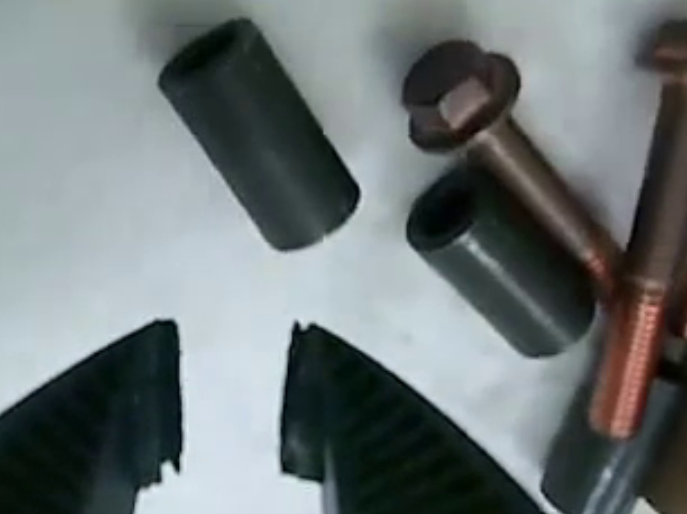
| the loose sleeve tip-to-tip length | 1.6 in |
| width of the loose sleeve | 0.7 in |
